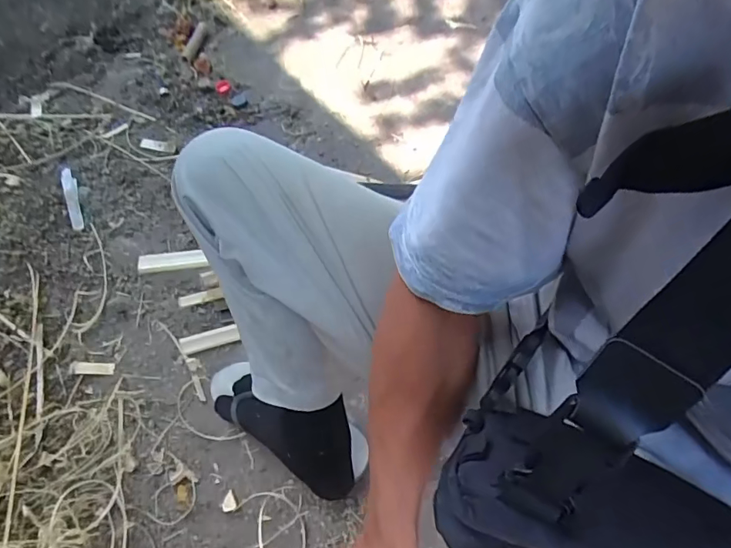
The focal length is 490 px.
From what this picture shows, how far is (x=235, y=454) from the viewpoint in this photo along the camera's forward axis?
700 millimetres

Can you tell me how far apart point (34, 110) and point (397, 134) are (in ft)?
2.58

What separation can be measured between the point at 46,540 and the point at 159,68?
0.96m

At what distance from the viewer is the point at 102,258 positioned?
33.22 inches

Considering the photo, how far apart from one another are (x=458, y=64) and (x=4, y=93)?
3.303 ft

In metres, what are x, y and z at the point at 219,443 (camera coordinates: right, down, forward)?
(-0.217, 0.252, 0.705)

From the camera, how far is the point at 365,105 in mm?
998

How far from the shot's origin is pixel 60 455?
2.209 feet

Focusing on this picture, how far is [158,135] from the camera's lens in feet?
3.19

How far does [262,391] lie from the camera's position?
580 mm

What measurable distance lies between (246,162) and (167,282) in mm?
473

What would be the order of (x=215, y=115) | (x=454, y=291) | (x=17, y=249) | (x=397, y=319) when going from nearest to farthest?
(x=454, y=291) → (x=397, y=319) → (x=17, y=249) → (x=215, y=115)

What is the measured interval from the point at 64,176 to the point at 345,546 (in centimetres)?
82.7

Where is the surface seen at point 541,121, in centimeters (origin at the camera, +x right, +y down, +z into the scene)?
(7.6, -6.6, 21.7)

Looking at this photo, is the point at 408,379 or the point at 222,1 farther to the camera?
the point at 222,1

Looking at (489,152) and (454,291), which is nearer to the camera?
(489,152)

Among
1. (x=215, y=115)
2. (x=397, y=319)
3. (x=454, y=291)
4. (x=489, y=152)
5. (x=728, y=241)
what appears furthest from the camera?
(x=215, y=115)

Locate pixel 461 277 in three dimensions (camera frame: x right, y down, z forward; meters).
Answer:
(0.061, 0.002, 0.319)

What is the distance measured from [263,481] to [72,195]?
645 millimetres

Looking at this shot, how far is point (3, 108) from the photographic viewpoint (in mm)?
1010

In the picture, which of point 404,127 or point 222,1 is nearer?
point 404,127

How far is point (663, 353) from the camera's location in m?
0.20

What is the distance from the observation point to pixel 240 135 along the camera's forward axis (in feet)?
1.51
